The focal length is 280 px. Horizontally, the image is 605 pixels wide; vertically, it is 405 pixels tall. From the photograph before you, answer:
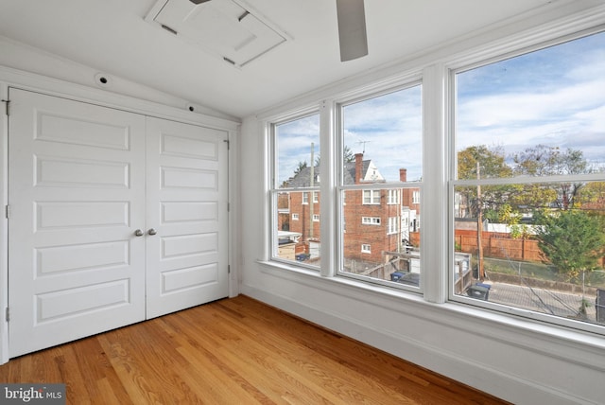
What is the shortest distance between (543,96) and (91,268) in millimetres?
3741

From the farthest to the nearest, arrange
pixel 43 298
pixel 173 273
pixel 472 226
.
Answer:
pixel 173 273 > pixel 43 298 > pixel 472 226

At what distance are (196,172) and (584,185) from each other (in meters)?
3.31

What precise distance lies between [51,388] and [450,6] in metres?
3.50

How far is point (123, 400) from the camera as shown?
1773 mm

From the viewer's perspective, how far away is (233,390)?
188 centimetres

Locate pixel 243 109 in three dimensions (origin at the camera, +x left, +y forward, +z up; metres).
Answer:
(0.71, 3.38, 1.12)

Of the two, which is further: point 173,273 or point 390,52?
point 173,273

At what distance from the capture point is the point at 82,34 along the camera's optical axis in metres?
2.12

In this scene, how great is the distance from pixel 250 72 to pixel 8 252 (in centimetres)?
243

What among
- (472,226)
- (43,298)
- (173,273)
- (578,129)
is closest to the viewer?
(578,129)

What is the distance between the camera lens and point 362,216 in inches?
101

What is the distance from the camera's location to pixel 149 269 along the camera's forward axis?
295cm

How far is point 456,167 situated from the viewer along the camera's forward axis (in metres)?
2.05

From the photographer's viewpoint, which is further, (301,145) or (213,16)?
(301,145)

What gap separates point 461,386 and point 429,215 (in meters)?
1.16

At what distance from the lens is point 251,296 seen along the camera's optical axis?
355 cm

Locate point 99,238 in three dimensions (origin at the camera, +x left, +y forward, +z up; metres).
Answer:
(1.89, 2.61, -0.34)

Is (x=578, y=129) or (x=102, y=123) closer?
(x=578, y=129)

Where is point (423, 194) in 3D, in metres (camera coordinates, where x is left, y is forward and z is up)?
(-0.92, 2.15, 0.06)

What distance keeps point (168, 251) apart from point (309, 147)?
1918 mm

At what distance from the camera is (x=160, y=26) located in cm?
200

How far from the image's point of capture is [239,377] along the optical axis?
6.59 ft
